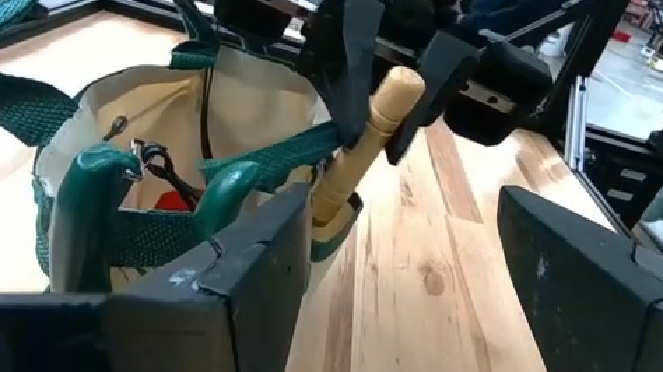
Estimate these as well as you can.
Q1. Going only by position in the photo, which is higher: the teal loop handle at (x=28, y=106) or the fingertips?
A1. the teal loop handle at (x=28, y=106)

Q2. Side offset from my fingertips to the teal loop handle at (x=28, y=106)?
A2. 12.4 centimeters to the left

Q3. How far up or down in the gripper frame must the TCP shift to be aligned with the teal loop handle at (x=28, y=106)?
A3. 1.2 centimeters up

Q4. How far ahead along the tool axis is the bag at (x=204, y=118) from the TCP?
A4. 17.9 centimeters

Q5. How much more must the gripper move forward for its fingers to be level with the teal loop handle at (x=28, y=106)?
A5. 4.9 centimeters

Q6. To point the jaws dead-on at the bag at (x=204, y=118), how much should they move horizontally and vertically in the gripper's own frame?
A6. 11.4 centimeters to the left; 3.4 centimeters down

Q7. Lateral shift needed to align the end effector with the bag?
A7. 11.4 centimeters to the left

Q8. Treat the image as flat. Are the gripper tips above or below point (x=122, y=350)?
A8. above

